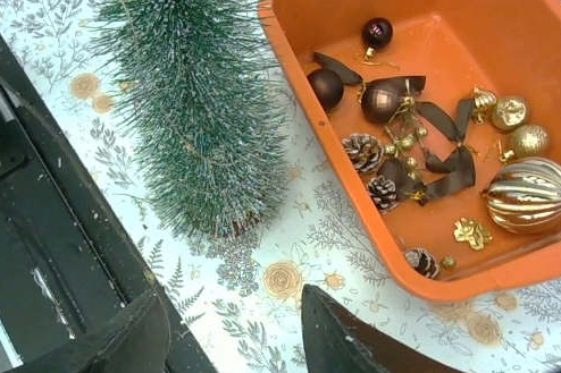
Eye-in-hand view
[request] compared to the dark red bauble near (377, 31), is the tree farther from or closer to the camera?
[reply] closer
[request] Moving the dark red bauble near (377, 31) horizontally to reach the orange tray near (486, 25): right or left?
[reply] right
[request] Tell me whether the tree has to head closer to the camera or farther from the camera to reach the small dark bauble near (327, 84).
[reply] farther
